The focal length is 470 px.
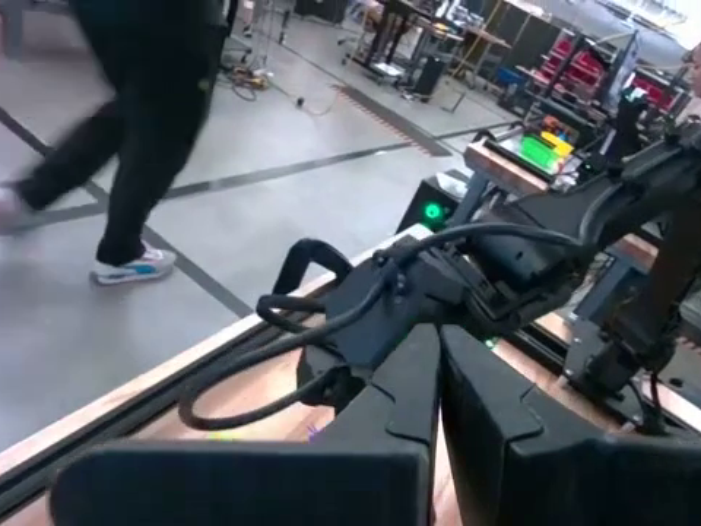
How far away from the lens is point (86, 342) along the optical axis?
1508mm

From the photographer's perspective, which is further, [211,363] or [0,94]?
[0,94]

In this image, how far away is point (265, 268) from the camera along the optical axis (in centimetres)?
217.4

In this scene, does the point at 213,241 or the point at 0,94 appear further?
the point at 0,94

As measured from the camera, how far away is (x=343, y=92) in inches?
204.06

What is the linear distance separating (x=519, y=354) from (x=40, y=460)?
0.57 m

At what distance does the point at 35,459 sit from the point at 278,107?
13.069 ft

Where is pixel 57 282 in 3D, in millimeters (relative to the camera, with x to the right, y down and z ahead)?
(-967, 66, 1669)

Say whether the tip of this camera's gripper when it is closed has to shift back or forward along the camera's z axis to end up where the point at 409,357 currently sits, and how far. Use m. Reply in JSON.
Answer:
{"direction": "back", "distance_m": 0.024}

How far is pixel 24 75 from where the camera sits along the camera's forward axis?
2.82 meters

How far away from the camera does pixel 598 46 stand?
9.916ft

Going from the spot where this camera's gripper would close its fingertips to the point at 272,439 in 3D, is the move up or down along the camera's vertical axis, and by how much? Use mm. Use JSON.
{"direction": "down", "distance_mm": 137}

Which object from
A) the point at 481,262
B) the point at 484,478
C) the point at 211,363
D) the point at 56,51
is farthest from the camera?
the point at 56,51

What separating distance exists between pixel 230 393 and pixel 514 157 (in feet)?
5.31

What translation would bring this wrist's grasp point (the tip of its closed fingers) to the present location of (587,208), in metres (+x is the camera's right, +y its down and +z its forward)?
(0.148, -0.059, 0.213)

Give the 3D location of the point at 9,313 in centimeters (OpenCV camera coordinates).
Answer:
(-100.9, 15.1, 150.6)

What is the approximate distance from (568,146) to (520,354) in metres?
1.84

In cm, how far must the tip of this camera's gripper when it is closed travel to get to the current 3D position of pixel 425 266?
16.6

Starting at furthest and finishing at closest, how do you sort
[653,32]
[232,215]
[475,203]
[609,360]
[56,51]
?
1. [653,32]
2. [56,51]
3. [232,215]
4. [475,203]
5. [609,360]

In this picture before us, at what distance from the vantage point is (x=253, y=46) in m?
4.79

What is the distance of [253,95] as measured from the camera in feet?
13.34

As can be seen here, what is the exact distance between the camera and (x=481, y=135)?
188.7cm

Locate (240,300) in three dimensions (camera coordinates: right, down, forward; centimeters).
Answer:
(-43.0, 14.8, 192.7)

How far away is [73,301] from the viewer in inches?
63.97

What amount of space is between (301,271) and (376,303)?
389 mm

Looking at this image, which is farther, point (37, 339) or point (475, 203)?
point (475, 203)

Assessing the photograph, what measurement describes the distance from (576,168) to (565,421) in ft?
6.27
